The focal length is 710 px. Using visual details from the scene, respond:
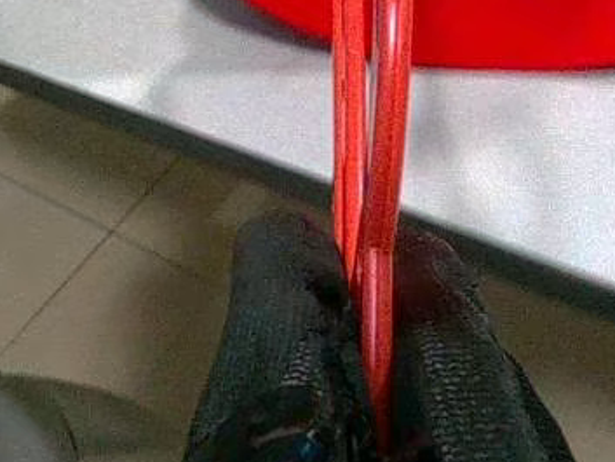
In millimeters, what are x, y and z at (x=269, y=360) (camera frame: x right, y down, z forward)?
(-3, 11, 62)

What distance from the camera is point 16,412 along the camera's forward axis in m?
0.396

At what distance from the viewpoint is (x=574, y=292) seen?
188 millimetres

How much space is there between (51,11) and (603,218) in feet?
0.773

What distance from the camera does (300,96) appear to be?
0.788ft

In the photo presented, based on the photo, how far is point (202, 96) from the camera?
24.8 centimetres

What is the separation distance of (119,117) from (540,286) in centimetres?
15.9

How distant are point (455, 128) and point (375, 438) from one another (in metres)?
0.170

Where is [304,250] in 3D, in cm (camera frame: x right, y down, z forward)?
(-0.1, 0.2, 7.4)

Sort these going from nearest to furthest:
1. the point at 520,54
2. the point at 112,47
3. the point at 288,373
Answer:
the point at 288,373
the point at 520,54
the point at 112,47

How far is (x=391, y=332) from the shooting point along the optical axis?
0.069 metres

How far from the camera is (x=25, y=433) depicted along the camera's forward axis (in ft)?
1.287

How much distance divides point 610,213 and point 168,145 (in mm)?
148

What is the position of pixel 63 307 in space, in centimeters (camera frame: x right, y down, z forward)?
(-38.8, 12.0, 111.7)

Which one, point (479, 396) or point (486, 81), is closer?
point (479, 396)

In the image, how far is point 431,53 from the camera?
0.237 meters

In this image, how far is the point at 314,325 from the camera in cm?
6.5

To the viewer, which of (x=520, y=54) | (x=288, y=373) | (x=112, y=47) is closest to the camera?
(x=288, y=373)

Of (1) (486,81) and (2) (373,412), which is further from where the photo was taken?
(1) (486,81)

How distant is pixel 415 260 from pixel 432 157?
144 mm

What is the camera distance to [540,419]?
2.58 inches

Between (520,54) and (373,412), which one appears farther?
(520,54)

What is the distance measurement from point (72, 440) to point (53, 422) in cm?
1.8
